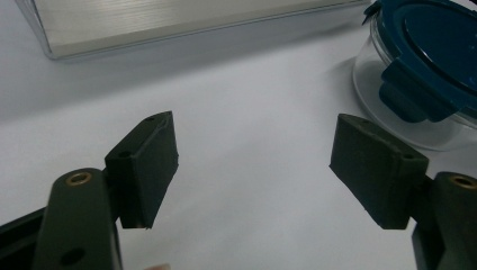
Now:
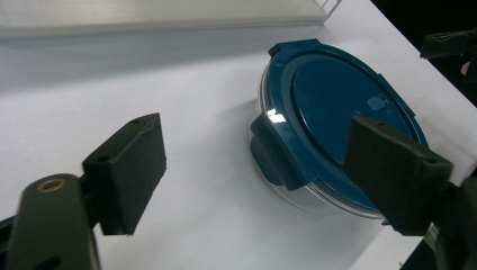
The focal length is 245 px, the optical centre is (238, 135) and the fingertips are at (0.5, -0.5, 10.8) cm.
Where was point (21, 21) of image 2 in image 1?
[73, 38]
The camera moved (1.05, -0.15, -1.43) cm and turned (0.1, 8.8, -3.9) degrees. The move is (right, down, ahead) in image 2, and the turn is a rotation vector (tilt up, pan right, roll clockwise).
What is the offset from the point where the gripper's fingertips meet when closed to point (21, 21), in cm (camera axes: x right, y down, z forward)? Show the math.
Match in image 1: (73, 38)
Lens distortion: small, but the shift is too small to rely on once the turn is undone
Depth by eye ≈ 18.0 cm
Right of the camera ≈ -16.1 cm
Down from the camera ≈ -8.4 cm
Offset = (right, down, depth) - fingertips = (-16.1, -8.4, 18.0) - (0.5, -0.5, 10.8) = (-16.6, -7.9, 7.2) cm
If I closed now, would that point be between the fingertips? no
